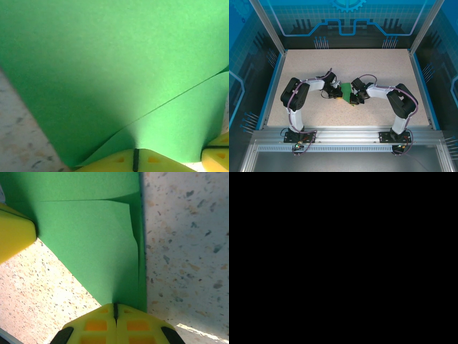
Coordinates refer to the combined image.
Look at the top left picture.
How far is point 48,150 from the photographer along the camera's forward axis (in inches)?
2.66

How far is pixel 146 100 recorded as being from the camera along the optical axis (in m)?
0.084

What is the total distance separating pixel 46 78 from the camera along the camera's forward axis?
5.7cm

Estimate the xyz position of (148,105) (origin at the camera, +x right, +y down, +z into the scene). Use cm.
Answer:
(1.4, 0.8, 8.6)

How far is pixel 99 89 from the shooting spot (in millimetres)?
69

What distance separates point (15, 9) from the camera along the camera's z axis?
4.7 cm

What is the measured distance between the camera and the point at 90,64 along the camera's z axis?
0.063 m

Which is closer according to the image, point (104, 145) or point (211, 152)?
point (104, 145)

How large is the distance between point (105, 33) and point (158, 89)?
0.118 ft

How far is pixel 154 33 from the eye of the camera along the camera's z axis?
0.238 ft

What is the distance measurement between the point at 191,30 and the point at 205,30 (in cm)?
1.0

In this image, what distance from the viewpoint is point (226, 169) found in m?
0.117

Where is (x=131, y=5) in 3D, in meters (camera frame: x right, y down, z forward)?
(0.005, -0.025, 0.063)

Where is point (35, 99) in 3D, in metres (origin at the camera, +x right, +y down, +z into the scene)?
(-0.021, 0.004, 0.058)

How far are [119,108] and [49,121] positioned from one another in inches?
0.99

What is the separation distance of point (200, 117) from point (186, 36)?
56mm

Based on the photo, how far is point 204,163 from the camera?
140mm

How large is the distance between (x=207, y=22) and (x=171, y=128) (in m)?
0.053

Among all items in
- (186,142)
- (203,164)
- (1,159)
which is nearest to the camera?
(1,159)

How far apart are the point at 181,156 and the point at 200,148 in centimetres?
2.2

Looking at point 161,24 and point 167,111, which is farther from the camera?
point 167,111

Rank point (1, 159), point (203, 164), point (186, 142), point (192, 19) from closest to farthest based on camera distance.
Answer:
point (1, 159) < point (192, 19) < point (186, 142) < point (203, 164)
